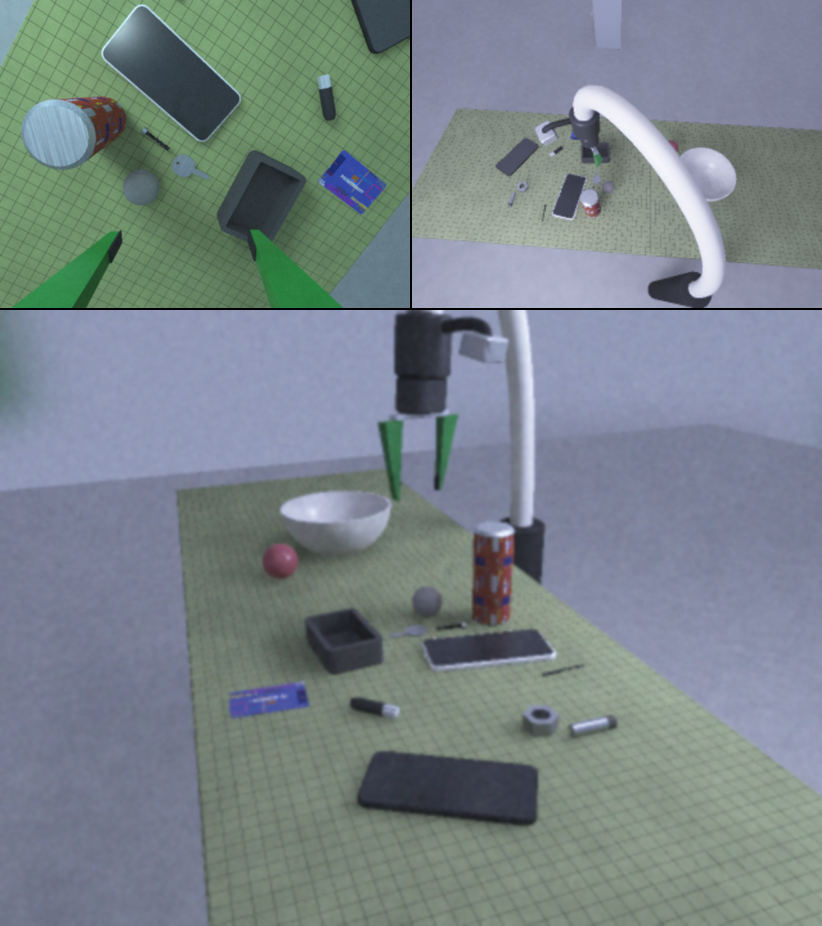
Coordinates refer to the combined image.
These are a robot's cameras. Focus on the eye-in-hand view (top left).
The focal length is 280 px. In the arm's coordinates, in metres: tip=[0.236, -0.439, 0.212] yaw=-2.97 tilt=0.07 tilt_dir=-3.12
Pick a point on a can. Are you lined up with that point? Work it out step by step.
Can: at (71, 129)
Spot straight below the gripper: (181, 161)
Gap right in the image ≈ -0.080 m
Gap up in the image ≈ 0.059 m
Image right, in the arm's axes = (cos(yaw), sin(yaw)) = (cos(-2.97), sin(-2.97)) = (-0.985, -0.171)
Image up, in the arm's axes = (-sin(yaw), cos(yaw)) = (0.171, -0.985)
Move = gap right * image right + gap up * image up = -0.080 * (-0.985, -0.171) + 0.059 * (0.171, -0.985) = (0.089, -0.044) m
New position = tip + move = (0.236, -0.439) + (0.089, -0.044) = (0.325, -0.483) m
Length of the move = sqrt(0.089^2 + (-0.044)^2) = 0.099 m
Lined up (within 0.02 m)? 0.099 >= 0.02, so no
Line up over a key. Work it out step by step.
Key: at (186, 166)
Spot straight below the gripper: (181, 161)
Gap right in the image ≈ 0.006 m
Gap up in the image ≈ -0.008 m
Image right, in the arm's axes = (cos(yaw), sin(yaw)) = (cos(-2.97), sin(-2.97)) = (-0.985, -0.171)
Image up, in the arm's axes = (-sin(yaw), cos(yaw)) = (0.171, -0.985)
Move = gap right * image right + gap up * image up = 0.006 * (-0.985, -0.171) + (-0.008) * (0.171, -0.985) = (-0.007, 0.007) m
New position = tip + move = (0.236, -0.439) + (-0.007, 0.007) = (0.229, -0.432) m
Length of the move = sqrt((-0.007)^2 + 0.007^2) = 0.010 m
Lined up before the move (within 0.02 m)? 0.010 < 0.02, so yes
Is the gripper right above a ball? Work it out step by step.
Ball: at (141, 187)
Spot straight below the gripper: (181, 161)
Gap right in the image ≈ -0.047 m
Gap up in the image ≈ -0.019 m
Image right, in the arm's axes = (cos(yaw), sin(yaw)) = (cos(-2.97), sin(-2.97)) = (-0.985, -0.171)
Image up, in the arm's axes = (-sin(yaw), cos(yaw)) = (0.171, -0.985)
Move = gap right * image right + gap up * image up = -0.047 * (-0.985, -0.171) + (-0.019) * (0.171, -0.985) = (0.043, 0.027) m
New position = tip + move = (0.236, -0.439) + (0.043, 0.027) = (0.279, -0.412) m
Length of the move = sqrt(0.043^2 + 0.027^2) = 0.051 m
Lined up (within 0.02 m)? 0.051 >= 0.02, so no
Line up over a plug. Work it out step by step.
Plug: at (326, 97)
Spot straight below the gripper: (181, 161)
Gap right in the image ≈ 0.177 m
Gap up in the image ≈ 0.076 m
Image right, in the arm's axes = (cos(yaw), sin(yaw)) = (cos(-2.97), sin(-2.97)) = (-0.985, -0.171)
Image up, in the arm's axes = (-sin(yaw), cos(yaw)) = (0.171, -0.985)
Move = gap right * image right + gap up * image up = 0.177 * (-0.985, -0.171) + 0.076 * (0.171, -0.985) = (-0.161, -0.105) m
New position = tip + move = (0.236, -0.439) + (-0.161, -0.105) = (0.075, -0.544) m
Length of the move = sqrt((-0.161)^2 + (-0.105)^2) = 0.192 m
Lined up before the move (within 0.02 m)? 0.192 >= 0.02, so no
